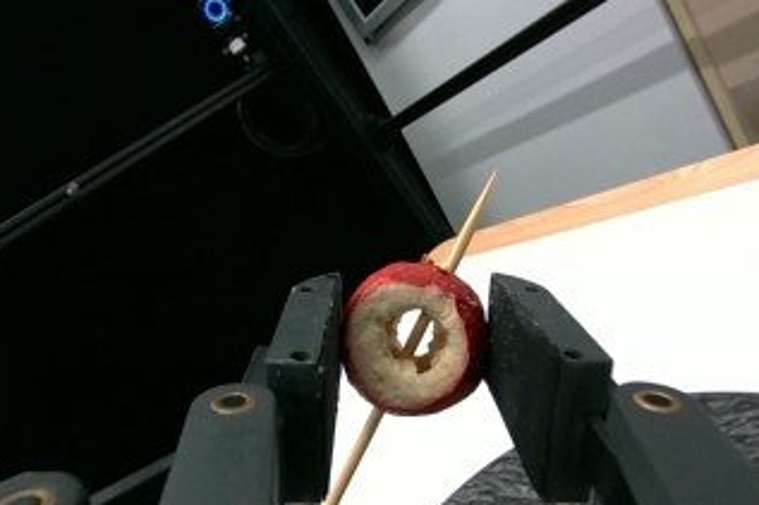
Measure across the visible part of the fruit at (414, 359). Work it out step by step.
Physical size ≈ 2.9 cm
Endpoints: (414, 264), (414, 412)
Size in the image = 412 - 264 = 148 px
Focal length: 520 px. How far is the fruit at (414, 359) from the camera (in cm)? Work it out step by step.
Depth = focal length × physical size / size in the image = 520 × 2.9 / 148 = 10.2 cm
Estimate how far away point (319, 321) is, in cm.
8.7
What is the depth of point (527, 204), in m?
1.63
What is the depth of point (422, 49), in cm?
150.2
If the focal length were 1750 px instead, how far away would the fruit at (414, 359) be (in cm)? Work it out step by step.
Depth = focal length × physical size / size in the image = 1750 × 2.9 / 148 = 34.3 cm
